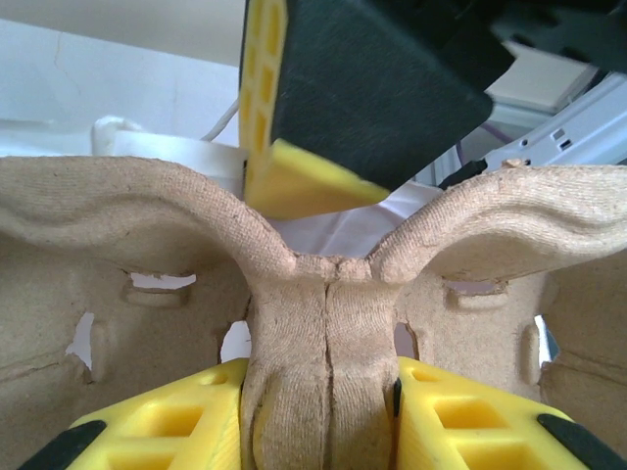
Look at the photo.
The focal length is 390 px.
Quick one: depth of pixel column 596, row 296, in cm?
That's 10.8 centimetres.

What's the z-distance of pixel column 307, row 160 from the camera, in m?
Maybe 0.089 metres.

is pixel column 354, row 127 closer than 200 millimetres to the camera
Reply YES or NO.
YES

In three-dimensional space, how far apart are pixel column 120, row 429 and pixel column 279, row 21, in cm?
Around 8.1 centimetres.

